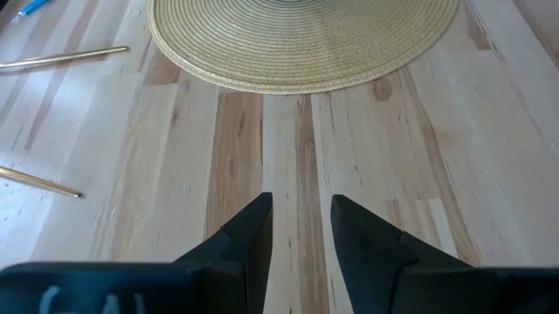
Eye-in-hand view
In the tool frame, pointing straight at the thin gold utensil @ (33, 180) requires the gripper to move down.
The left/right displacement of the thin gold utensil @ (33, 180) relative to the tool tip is 23 cm left.
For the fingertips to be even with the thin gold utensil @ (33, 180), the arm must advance 13 cm.
